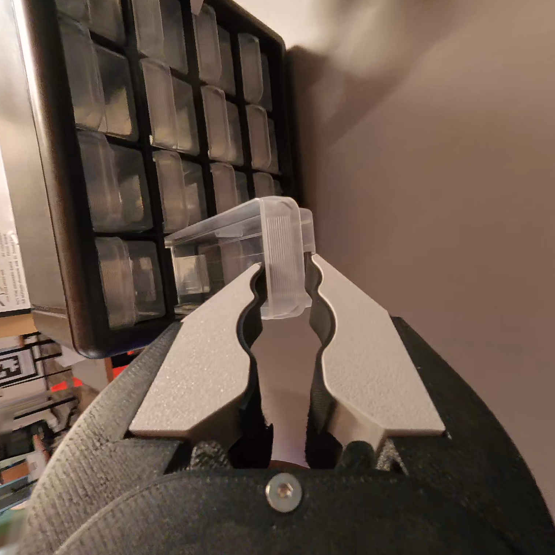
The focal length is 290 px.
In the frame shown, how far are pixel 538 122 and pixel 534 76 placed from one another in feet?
0.090

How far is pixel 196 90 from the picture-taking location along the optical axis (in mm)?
239

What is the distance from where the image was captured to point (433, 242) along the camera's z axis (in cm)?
23.3

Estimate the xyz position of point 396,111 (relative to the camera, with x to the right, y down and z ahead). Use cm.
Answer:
(9.6, -13.3, 24.5)

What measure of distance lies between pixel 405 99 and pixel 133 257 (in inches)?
9.31

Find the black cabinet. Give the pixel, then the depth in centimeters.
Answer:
(47, 171), 16.2 centimeters

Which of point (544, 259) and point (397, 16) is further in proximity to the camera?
point (397, 16)

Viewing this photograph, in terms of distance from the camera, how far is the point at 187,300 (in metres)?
0.223

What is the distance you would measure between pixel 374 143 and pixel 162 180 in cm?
17.7

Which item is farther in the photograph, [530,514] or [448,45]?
[448,45]

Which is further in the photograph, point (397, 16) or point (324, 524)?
point (397, 16)

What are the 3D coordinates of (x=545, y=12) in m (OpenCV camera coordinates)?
(0.160, -0.157, 0.182)

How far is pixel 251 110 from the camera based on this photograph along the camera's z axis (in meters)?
0.276

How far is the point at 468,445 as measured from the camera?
0.191ft

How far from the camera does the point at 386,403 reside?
0.067 metres

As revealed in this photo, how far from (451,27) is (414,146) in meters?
0.076

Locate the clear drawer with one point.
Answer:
[233,251]

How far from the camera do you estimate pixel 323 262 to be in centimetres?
12.6

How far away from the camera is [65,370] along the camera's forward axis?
11.822 ft
